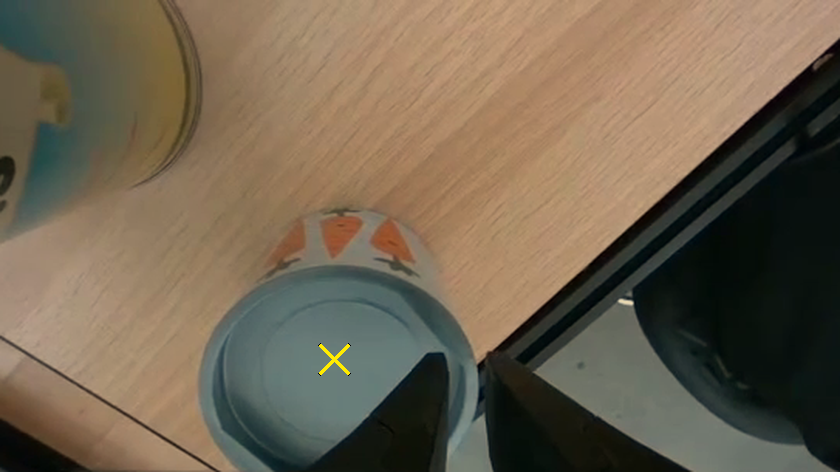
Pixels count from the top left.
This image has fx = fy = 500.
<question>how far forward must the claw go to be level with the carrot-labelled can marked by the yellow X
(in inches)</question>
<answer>Approx. 0.5 inches</answer>
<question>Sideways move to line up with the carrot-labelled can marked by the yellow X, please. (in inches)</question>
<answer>1.2 inches left</answer>
